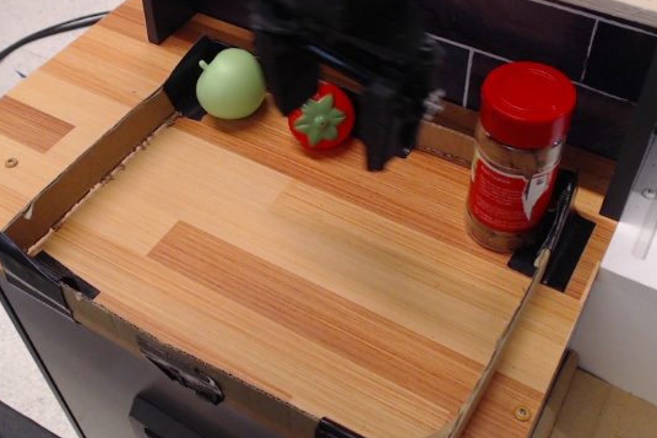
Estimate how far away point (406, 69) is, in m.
0.289
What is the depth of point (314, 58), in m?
0.322
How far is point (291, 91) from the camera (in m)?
0.350
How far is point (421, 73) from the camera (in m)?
0.283
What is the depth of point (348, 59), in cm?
30.6
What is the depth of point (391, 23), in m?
0.292
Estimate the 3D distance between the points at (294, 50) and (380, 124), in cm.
6.4
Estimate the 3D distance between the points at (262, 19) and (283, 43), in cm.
1.4
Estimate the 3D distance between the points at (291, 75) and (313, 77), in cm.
1.7
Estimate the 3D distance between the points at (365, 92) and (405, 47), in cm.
2.5
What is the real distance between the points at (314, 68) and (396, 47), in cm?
8.1
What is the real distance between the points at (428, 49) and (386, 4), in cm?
3.4
